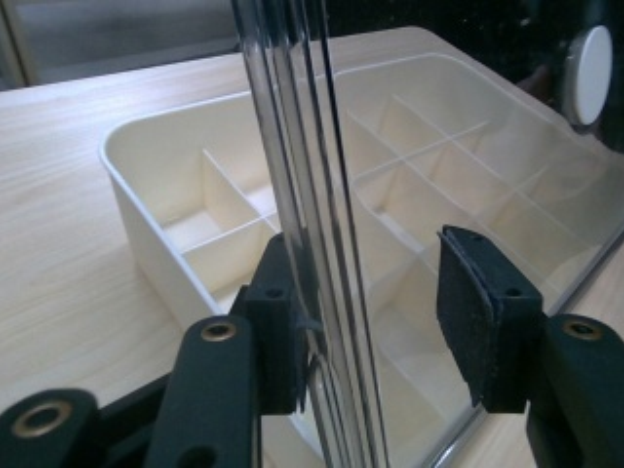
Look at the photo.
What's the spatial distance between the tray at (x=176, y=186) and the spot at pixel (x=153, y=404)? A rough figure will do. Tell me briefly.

20 cm or so.

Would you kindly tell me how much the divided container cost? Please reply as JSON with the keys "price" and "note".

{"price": null, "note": "The price can't be told from the photo."}

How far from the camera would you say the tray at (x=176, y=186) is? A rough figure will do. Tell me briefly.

I'd say 25 cm.

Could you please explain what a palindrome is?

A palindrome is a word or phrase that reads the same forwards and backwards, such as "level".

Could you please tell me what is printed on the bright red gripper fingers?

The gripper fingers are black, not red.

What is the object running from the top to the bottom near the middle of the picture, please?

It is a clear, shiny strip with long lengthwise ridges, which looks like glass or plastic.

